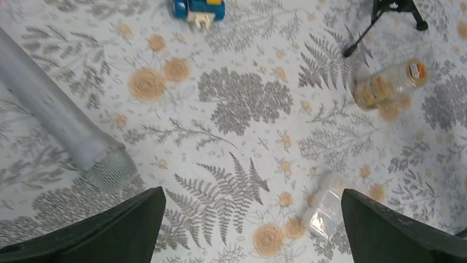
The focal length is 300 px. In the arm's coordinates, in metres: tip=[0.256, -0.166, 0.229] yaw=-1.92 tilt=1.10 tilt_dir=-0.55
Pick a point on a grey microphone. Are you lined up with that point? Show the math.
Grey microphone: at (102, 159)
Going straight down, the gripper lands at: (183, 206)
Error right in the picture ≈ -0.084 m
Error up in the picture ≈ 0.042 m
Picture right, in the arm's axes = (cos(yaw), sin(yaw)) = (cos(-1.92), sin(-1.92)) = (-0.342, -0.940)
Picture up, in the arm's axes = (-sin(yaw), cos(yaw)) = (0.940, -0.342)
Move = error right × picture right + error up × picture up = -0.084 × (-0.342, -0.940) + 0.042 × (0.940, -0.342) = (0.068, 0.065) m
Goal = tip + move = (0.256, -0.166) + (0.068, 0.065) = (0.324, -0.101) m
Distance to move = √(0.068² + 0.065²) = 0.094 m
Lined up (within 0.02 m)? 0.094 ≥ 0.02, so no
